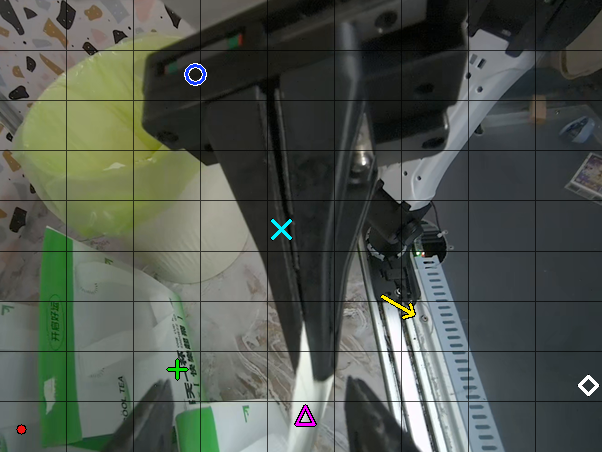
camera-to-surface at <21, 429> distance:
28.4 cm
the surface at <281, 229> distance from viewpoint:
8.7 cm
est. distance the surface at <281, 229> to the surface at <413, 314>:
49.1 cm
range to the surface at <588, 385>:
47.6 cm
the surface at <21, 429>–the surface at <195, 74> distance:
40.0 cm
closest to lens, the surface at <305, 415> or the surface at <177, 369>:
the surface at <305, 415>
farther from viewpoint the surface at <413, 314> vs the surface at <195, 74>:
the surface at <413, 314>
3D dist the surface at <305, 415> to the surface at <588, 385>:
56.6 cm
